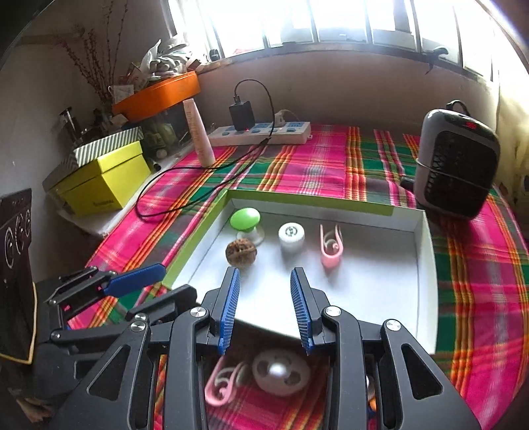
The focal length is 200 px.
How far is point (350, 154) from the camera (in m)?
0.332
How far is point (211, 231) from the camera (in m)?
0.238
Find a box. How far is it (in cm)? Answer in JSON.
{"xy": [103, 185], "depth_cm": 32.8}
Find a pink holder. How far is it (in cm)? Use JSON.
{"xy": [331, 244], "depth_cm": 19.3}
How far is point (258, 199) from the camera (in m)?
0.252
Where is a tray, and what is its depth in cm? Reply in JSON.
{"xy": [384, 277], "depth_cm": 16.7}
